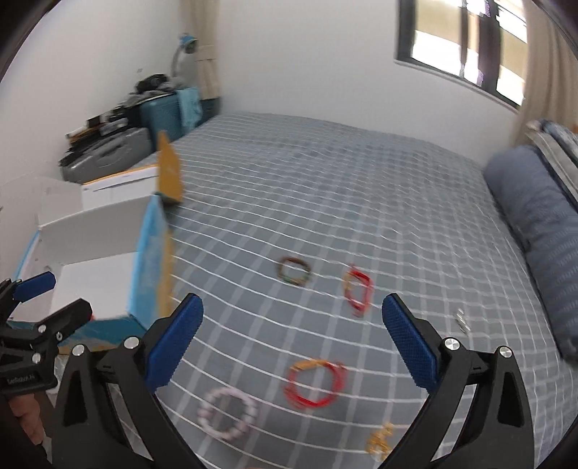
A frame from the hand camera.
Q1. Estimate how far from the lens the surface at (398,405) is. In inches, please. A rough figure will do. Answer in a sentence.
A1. Its depth is about 8 inches.

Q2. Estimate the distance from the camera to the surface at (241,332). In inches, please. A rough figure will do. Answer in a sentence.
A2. It's 11 inches away.

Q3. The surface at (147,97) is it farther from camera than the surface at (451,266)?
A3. Yes

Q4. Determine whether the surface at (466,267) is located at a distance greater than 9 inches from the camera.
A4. Yes

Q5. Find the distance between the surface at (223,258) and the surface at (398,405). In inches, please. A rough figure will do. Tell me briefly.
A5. Close to 14 inches.

